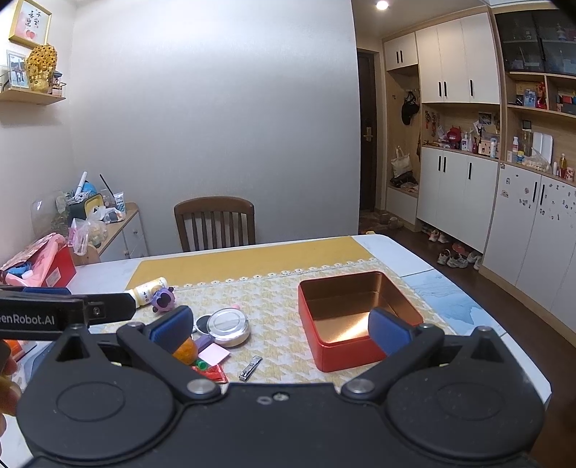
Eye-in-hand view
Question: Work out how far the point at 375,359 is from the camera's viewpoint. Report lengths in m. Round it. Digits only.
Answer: 0.38

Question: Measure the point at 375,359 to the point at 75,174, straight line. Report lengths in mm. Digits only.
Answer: 1574

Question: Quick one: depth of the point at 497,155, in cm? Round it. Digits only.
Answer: 163

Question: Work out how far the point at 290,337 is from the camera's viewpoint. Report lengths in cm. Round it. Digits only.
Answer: 46

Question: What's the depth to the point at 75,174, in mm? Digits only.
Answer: 1101

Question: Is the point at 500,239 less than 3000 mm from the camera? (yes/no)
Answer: Yes.

